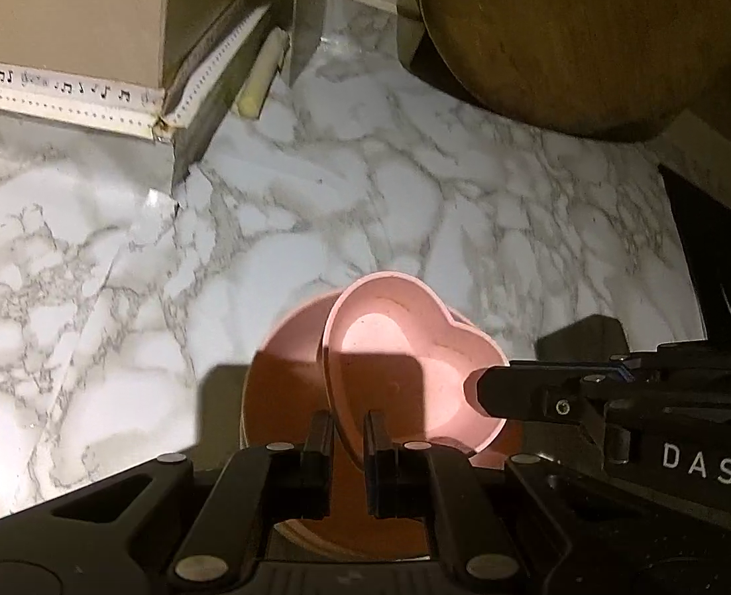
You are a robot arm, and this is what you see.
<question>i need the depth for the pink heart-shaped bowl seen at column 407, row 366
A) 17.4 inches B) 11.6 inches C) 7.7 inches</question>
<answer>C)</answer>
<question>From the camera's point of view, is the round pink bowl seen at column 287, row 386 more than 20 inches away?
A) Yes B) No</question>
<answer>B)</answer>
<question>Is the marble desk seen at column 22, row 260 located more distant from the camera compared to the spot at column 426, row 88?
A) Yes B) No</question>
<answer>B)</answer>
